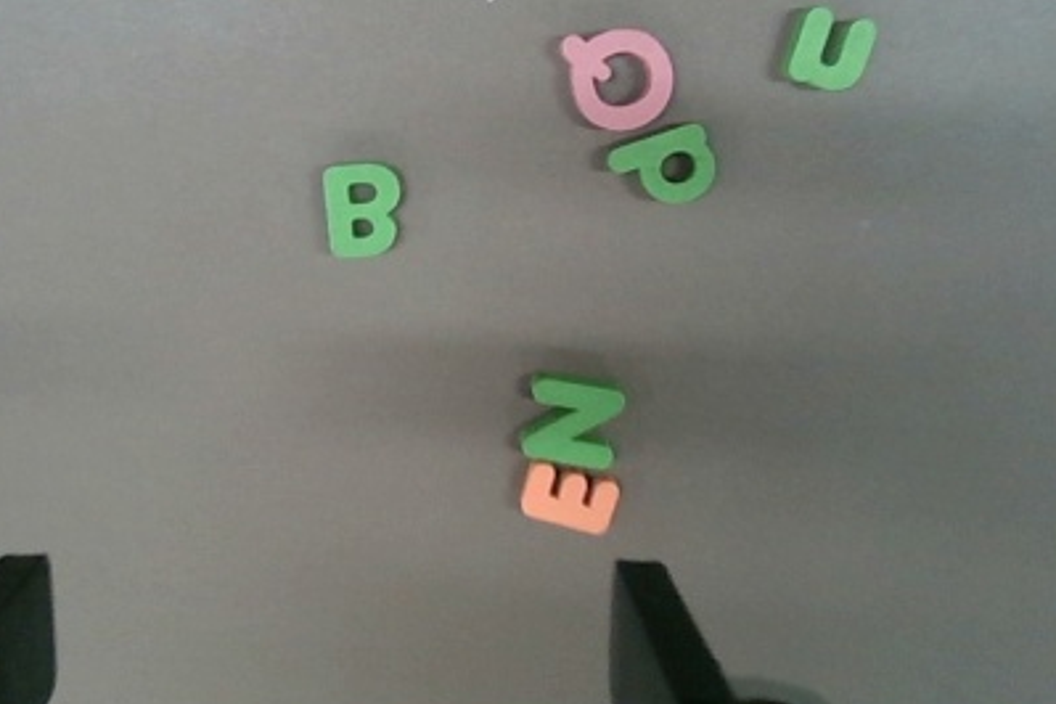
> From the camera's view, which side of the green letter located at (361, 218) faces away from the orange letter located at (554, 501), left or right, so a sideways reach there won't hit the orange letter located at (554, 501)?
left
> If this photo were rotated 90 degrees clockwise, would the orange letter located at (554, 501) end up above or below the green letter located at (361, 218)?
below
